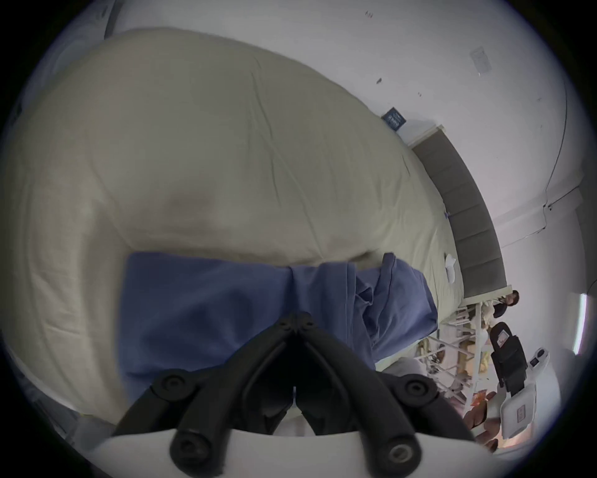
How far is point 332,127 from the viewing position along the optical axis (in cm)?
40.1

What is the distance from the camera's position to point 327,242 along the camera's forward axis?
0.796 ft

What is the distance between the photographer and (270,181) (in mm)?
227

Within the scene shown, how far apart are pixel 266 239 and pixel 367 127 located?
0.684 metres

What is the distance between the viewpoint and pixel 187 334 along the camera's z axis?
0.360ft

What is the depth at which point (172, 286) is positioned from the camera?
11.4 cm

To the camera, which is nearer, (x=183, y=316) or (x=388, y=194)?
(x=183, y=316)

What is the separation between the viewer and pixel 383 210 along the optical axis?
37.5cm

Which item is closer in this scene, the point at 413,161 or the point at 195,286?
the point at 195,286

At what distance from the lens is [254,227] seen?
0.636 ft

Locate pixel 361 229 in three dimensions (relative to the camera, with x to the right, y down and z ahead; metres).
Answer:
(0.111, -0.018, 0.298)

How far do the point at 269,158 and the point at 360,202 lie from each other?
19.1cm

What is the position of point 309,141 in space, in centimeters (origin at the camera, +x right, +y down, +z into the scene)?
(2.0, -19.4, 31.4)

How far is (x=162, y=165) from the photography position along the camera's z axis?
15.5 centimetres

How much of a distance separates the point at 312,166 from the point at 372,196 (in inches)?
6.57

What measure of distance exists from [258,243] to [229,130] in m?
0.183

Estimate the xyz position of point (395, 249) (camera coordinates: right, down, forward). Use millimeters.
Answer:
(213, 22, 351)

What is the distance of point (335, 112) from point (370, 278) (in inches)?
20.90

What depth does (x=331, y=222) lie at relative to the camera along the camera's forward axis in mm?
261

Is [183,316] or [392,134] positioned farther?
[392,134]

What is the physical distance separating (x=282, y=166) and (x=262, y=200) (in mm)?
74

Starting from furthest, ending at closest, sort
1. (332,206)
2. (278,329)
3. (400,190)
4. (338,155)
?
1. (400,190)
2. (338,155)
3. (332,206)
4. (278,329)

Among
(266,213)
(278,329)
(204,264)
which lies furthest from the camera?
(266,213)
